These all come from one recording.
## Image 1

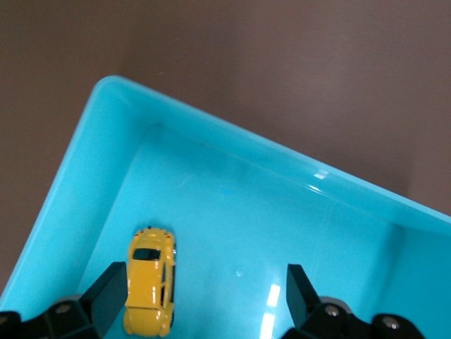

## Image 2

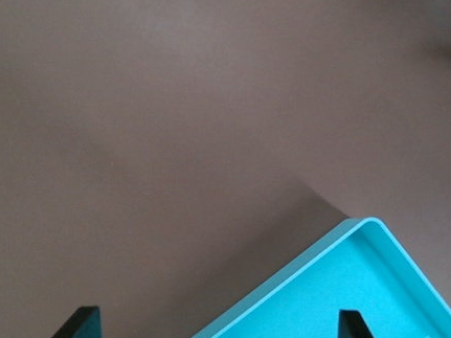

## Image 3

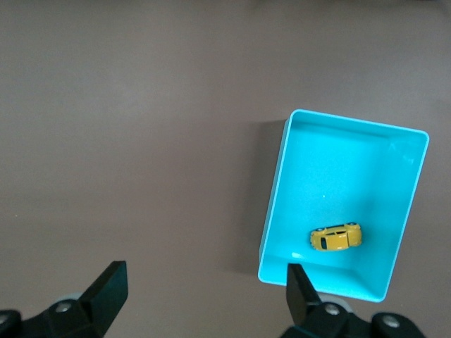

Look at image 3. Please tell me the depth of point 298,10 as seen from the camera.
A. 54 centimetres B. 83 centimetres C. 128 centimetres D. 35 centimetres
A
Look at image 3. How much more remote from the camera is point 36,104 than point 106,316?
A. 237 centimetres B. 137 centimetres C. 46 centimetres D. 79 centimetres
C
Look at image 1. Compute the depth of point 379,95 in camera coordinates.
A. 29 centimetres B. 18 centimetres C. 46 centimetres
A
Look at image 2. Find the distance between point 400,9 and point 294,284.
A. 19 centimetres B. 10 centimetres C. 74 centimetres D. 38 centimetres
D
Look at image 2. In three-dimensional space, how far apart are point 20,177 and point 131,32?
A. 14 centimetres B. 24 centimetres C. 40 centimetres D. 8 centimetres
B
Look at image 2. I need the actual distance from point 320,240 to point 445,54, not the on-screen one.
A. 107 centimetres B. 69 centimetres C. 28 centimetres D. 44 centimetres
C
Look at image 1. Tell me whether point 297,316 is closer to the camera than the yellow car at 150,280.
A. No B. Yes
B
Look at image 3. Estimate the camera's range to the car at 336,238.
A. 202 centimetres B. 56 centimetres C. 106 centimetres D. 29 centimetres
B
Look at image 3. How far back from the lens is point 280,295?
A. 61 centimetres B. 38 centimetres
A
